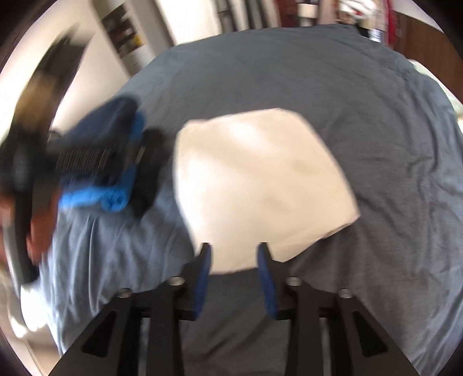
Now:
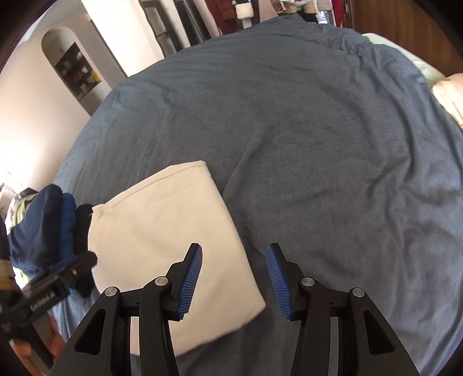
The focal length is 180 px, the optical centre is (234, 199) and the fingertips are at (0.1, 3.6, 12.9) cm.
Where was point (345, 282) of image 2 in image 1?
[398, 217]
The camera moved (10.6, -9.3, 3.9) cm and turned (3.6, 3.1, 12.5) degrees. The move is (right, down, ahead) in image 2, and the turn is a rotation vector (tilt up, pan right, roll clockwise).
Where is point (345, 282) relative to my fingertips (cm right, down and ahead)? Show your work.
Same point in image 1: (398, 217)
Lens distortion: too large to triangulate
Depth ≈ 13.6 cm
Right of the camera ≈ 10.8 cm
Down from the camera ≈ 8.1 cm
Offset = (right, down, depth) - fingertips = (10.8, 8.1, 13.6) - (0.1, 3.6, 12.9) = (10.7, 4.5, 0.7) cm
Would closing now pinch that exact spot? no
